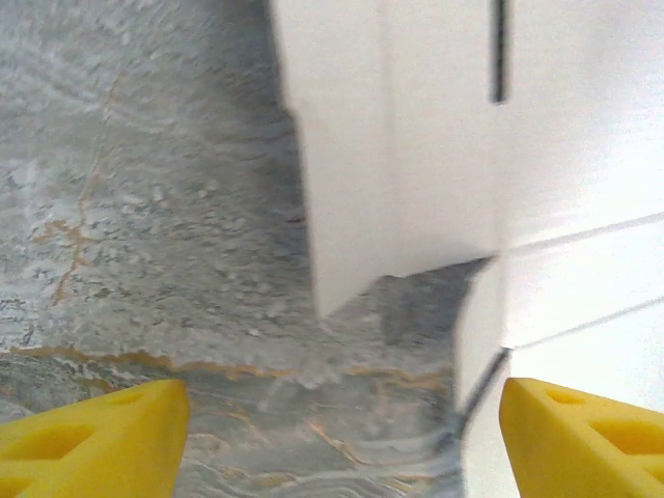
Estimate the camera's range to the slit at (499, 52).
13.8cm
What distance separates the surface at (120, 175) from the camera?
10.2cm
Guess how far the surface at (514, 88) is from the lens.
14.2cm
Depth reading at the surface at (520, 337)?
15.7cm
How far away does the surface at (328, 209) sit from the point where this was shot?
12.3cm
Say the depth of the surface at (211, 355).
11.6cm
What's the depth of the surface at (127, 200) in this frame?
10.3cm
